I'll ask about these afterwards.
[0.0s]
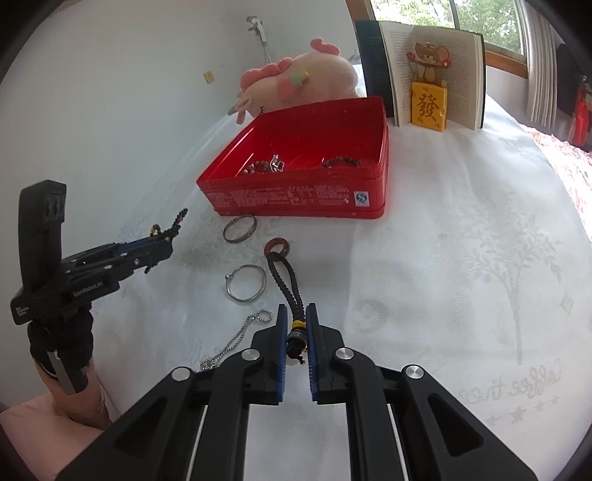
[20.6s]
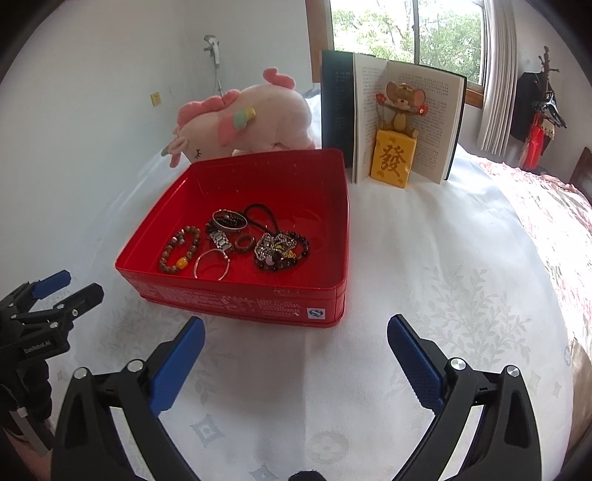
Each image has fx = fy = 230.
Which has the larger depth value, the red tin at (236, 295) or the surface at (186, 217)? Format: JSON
{"estimate": "surface at (186, 217)"}
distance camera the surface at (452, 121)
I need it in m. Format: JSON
{"estimate_m": 0.250}
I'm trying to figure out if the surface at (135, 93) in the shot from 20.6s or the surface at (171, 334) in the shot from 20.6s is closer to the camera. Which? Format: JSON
{"estimate": "surface at (171, 334) in the shot from 20.6s"}
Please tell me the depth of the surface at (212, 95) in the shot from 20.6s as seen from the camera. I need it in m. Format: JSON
{"estimate_m": 1.361}
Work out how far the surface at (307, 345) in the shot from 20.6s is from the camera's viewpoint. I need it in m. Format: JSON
{"estimate_m": 0.191}
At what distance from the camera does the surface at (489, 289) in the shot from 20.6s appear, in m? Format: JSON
{"estimate_m": 0.193}
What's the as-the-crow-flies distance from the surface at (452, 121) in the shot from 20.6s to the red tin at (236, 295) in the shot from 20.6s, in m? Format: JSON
{"estimate_m": 0.386}
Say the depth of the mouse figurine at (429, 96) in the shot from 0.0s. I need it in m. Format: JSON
{"estimate_m": 0.277}
